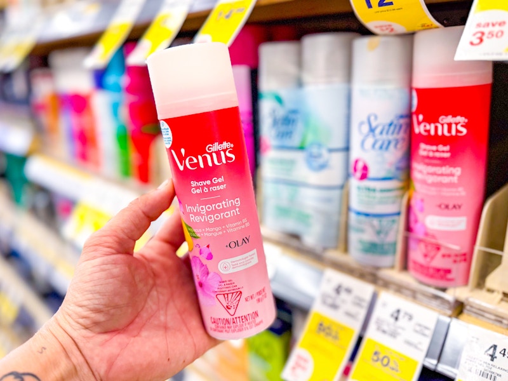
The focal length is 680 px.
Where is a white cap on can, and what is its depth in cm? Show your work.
Pixel: (192, 79)
Edge pixels: (152, 83), (232, 75)
Span in the image = √((232 − 152)² + (83 − 75)²) = 80 px
Physical span ≈ 5.0 cm
Depth = focal length × physical span / span in the image = 680 × 5.0 / 80 = 42.5 cm
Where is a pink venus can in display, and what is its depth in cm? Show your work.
Pixel: (213, 187)
Edge pixels: (185, 45), (241, 337)
Span in the image = √((241 − 185)² + (337 − 45)²) = 297 px
Physical span ≈ 18.8 cm
Depth = focal length × physical span / span in the image = 680 × 18.8 / 297 = 43.0 cm
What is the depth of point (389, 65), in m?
0.457
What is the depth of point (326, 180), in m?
0.526
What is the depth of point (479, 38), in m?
0.373
